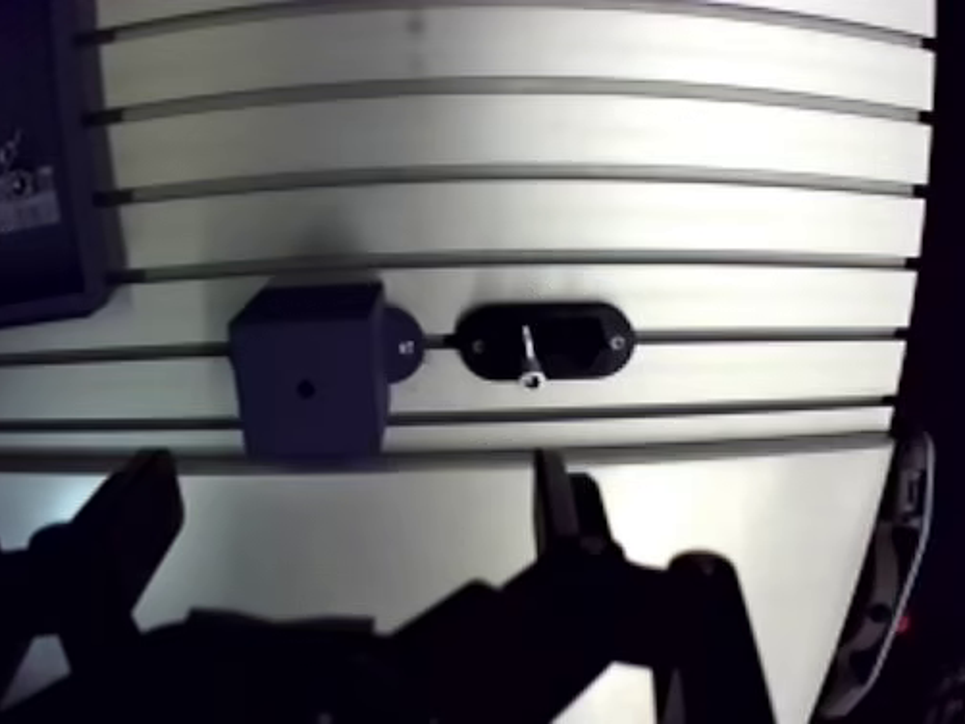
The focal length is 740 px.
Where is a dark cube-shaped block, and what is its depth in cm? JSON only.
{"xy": [309, 328], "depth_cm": 36.2}
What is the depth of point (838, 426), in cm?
47.6
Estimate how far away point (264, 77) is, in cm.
37.5
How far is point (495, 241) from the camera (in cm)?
41.9
